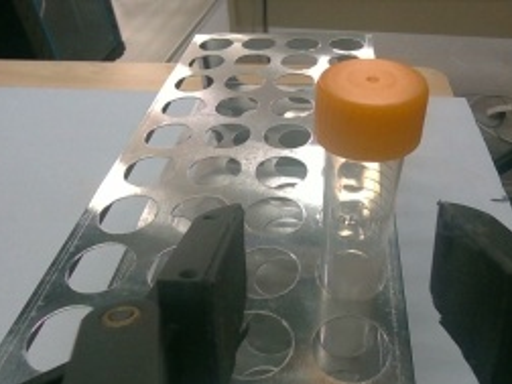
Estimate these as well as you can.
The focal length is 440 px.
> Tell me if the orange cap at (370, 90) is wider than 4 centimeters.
nope
